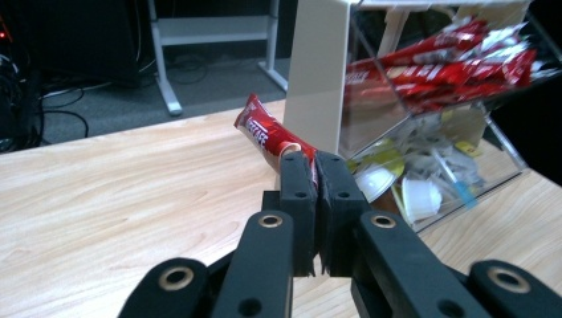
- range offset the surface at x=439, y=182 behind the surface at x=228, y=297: 0.27 m
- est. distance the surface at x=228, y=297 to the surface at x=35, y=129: 1.72 m
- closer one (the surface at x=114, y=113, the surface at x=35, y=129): the surface at x=35, y=129
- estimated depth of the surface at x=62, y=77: 1.69 m
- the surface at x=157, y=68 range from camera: 1.86 m
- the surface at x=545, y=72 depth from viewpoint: 0.28 m
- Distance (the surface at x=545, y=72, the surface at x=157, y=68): 1.97 m
